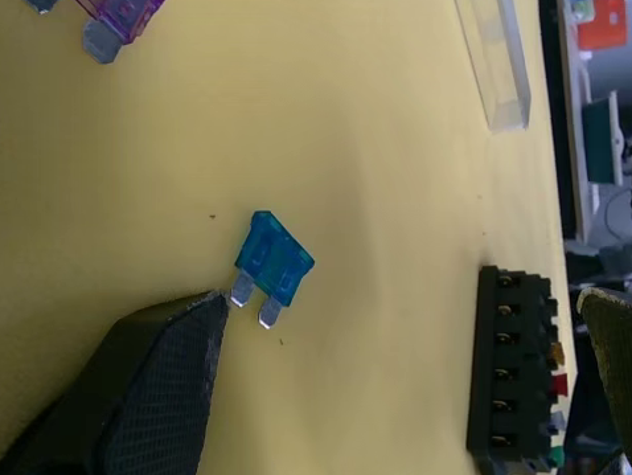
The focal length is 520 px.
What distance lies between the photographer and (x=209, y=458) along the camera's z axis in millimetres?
92

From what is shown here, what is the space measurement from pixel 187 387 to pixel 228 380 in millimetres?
23

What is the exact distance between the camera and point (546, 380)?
22.0 cm

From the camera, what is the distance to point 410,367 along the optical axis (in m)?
0.175

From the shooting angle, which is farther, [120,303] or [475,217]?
[475,217]

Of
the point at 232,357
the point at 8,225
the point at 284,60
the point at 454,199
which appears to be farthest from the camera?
the point at 454,199

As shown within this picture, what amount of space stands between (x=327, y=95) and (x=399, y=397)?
94 millimetres

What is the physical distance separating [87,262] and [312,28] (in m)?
0.091

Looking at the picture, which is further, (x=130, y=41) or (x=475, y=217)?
(x=475, y=217)

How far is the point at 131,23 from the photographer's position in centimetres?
8.7

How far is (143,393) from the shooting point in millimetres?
65

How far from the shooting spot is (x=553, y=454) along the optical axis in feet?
0.694

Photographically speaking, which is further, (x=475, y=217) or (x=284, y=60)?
(x=475, y=217)

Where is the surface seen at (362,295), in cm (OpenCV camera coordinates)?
(1.3, 1.7, 14.8)

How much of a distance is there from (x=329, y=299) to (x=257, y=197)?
3.4 cm

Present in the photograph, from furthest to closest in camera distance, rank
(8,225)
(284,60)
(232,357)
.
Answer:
(284,60)
(232,357)
(8,225)

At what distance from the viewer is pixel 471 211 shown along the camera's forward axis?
0.268 m

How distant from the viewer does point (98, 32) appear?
0.274 ft

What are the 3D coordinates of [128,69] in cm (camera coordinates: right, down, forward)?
(-3.0, -2.7, 8.9)

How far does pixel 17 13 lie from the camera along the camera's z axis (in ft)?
0.246

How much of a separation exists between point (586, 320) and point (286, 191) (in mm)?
69

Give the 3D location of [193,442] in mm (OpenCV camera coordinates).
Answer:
(-18, 31, 79)
